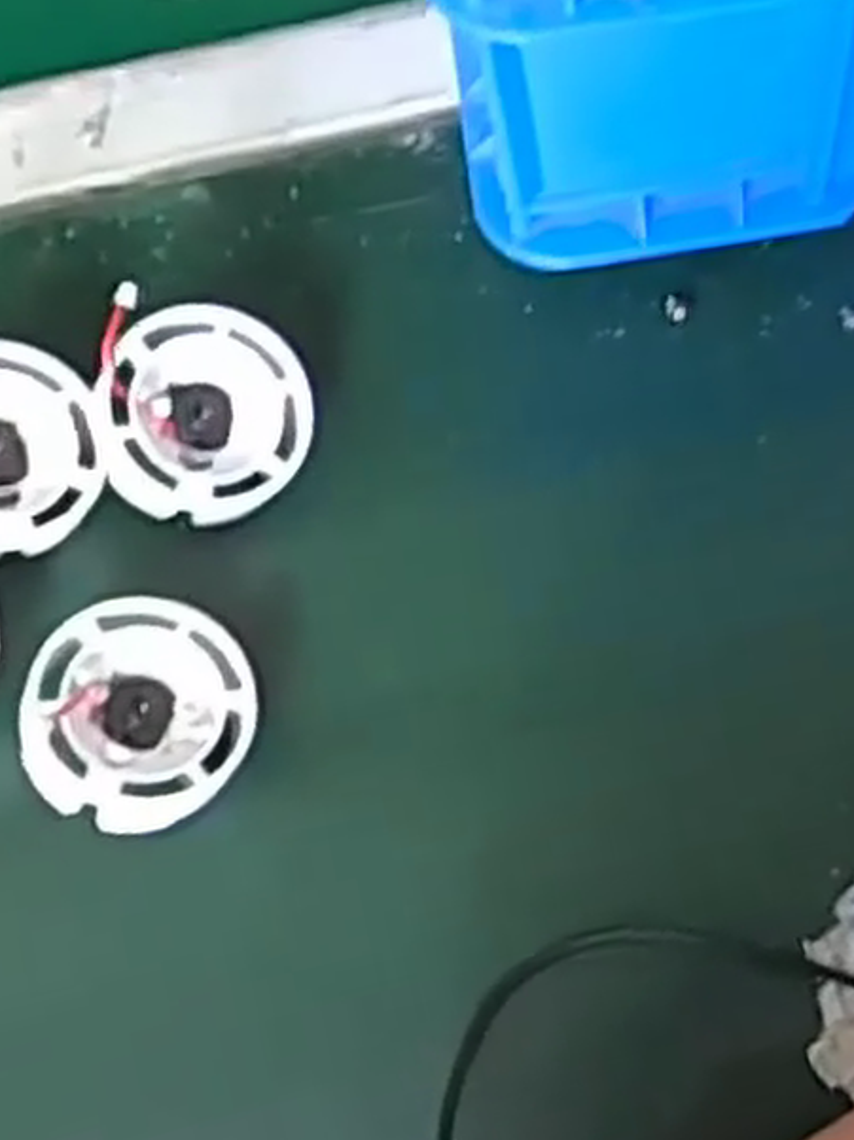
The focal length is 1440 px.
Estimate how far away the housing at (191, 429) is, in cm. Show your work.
Edge pixels: (204, 303), (204, 528)
True size ≈ 6.1 cm
Apparent size = 528 - 303 = 225 px
Depth = focal length * true size / apparent size = 1440 * 6.1 / 225 = 39.0 cm
